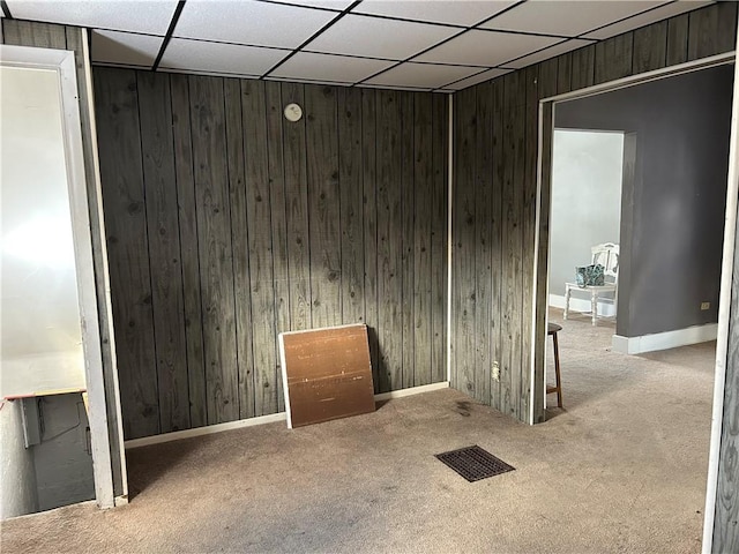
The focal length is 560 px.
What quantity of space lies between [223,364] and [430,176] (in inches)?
75.8

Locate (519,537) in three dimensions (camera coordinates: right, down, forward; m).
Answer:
(0.63, 1.10, 2.38)

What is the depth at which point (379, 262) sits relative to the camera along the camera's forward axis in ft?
12.9

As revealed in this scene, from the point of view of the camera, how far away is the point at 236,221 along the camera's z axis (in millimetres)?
3463

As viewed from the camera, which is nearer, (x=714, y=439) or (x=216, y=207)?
(x=714, y=439)

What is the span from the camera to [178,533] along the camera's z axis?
2455 millimetres

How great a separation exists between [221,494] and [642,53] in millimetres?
2928

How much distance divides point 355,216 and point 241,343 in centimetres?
113

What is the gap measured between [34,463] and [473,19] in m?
4.12

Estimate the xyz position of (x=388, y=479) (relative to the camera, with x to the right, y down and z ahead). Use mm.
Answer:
(99, 1049, 2900)

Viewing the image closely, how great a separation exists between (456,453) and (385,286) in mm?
1281

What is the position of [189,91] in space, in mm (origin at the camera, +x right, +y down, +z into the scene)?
(-1051, -1084, 3277)

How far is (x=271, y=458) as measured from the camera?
316cm

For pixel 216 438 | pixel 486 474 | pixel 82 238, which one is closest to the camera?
pixel 82 238

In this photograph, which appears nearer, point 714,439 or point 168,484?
point 714,439

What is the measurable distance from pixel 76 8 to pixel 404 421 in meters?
2.83

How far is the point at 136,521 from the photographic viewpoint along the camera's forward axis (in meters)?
2.55

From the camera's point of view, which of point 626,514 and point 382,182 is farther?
point 382,182

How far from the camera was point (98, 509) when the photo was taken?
2.65m

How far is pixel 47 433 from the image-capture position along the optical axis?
13.5 ft

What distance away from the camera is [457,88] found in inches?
150

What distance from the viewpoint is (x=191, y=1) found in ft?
6.93

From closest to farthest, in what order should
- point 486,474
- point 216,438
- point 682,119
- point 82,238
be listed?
point 82,238, point 486,474, point 216,438, point 682,119
